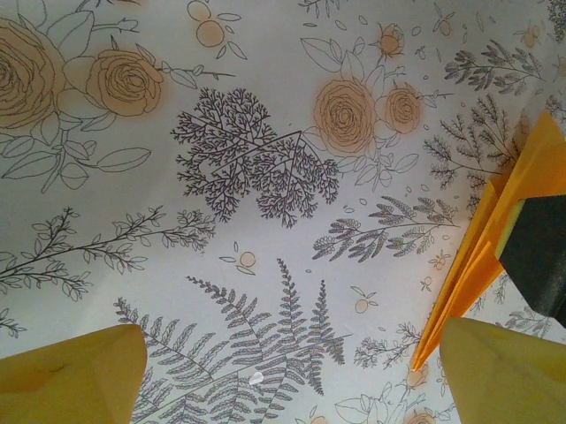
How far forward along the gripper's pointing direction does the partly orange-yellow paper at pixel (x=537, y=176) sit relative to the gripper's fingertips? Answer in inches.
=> 6.0 inches from the fingertips.
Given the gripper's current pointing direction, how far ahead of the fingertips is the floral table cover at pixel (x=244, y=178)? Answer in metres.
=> About 0.081 metres, forward only.
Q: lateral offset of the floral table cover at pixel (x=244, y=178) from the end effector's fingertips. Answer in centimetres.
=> Around 2.1 centimetres left.
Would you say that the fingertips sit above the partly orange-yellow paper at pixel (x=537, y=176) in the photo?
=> No.
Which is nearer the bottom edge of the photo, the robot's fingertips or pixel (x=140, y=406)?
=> Pixel (x=140, y=406) is nearer the bottom of the photo than the robot's fingertips.
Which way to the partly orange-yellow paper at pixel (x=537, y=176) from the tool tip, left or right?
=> Going by the photo, right.
